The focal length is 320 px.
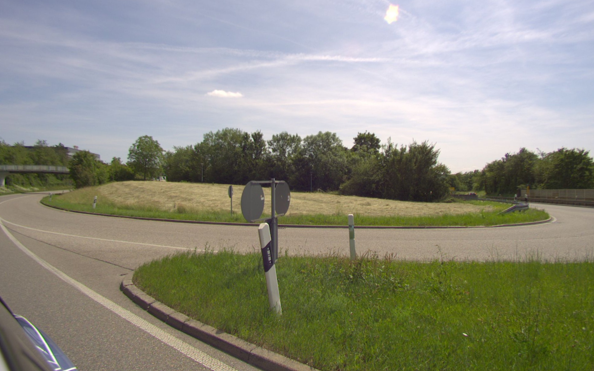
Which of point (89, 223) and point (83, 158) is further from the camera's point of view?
point (83, 158)

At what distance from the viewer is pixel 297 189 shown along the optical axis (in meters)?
51.7

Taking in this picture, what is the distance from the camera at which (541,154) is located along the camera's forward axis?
58.0 m

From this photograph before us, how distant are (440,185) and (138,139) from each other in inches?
2564

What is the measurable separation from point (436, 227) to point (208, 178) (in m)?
64.4

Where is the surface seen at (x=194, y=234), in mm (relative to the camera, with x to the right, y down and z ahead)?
(-3462, 1609, 10710)

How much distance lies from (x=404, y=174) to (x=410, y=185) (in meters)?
1.86

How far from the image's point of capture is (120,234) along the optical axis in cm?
1064

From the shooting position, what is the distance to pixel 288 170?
193ft

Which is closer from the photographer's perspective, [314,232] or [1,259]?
[1,259]

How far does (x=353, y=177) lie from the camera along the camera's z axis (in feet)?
152

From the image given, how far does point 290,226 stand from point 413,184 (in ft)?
102

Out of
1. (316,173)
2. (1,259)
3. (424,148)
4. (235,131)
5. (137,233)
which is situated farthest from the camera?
(235,131)

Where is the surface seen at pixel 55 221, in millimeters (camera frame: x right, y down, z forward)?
(-11989, 1731, 15717)

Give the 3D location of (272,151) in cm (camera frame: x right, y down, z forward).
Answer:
(-441, -584, 5693)

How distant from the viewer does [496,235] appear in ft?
35.9

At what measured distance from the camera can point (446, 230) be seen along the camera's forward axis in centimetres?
1238

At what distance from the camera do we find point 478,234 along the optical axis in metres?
11.4

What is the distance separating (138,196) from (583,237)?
31614 mm

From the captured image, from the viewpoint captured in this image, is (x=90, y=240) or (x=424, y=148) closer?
(x=90, y=240)

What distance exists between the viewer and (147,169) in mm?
75306

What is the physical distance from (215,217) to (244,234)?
4.18 metres

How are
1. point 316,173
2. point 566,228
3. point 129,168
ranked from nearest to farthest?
point 566,228, point 316,173, point 129,168
